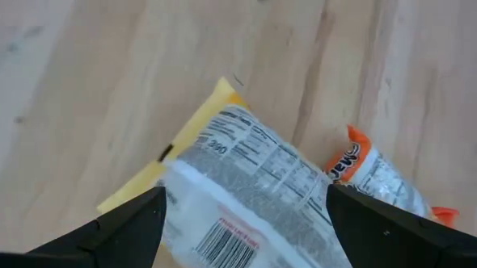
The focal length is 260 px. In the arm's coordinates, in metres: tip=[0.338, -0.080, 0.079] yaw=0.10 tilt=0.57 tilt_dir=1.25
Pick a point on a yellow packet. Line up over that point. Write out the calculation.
Yellow packet: at (259, 201)
Spot straight below the gripper: (222, 193)
Offset right in the image ≈ 0.021 m
Offset up in the image ≈ -0.005 m
Image right, in the arm's axes = (cos(yaw), sin(yaw)) = (cos(0.10), sin(0.10)) = (0.995, 0.100)
Image up, in the arm's axes = (-sin(yaw), cos(yaw)) = (-0.100, 0.995)
Move = offset right × image right + offset up × image up = 0.021 × (0.995, 0.100) + (-0.005) × (-0.100, 0.995) = (0.021, -0.003) m
New position = tip + move = (0.338, -0.080) + (0.021, -0.003) = (0.359, -0.083) m
Distance to move = √(0.021² + (-0.003)²) = 0.021 m
Lined up already (within 0.02 m)? 0.021 ≥ 0.02, so no
